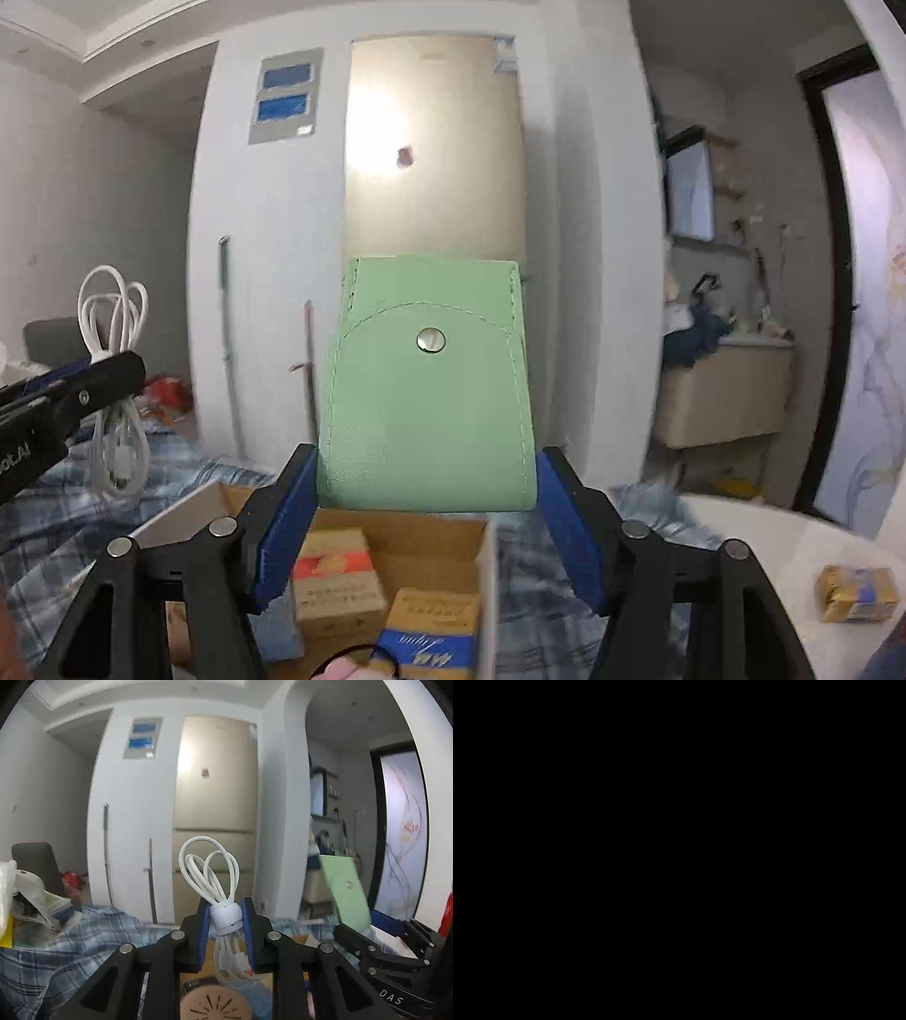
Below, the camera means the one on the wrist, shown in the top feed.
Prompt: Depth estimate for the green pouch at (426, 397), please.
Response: 12.4 centimetres

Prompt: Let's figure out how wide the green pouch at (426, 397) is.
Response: 6.9 centimetres

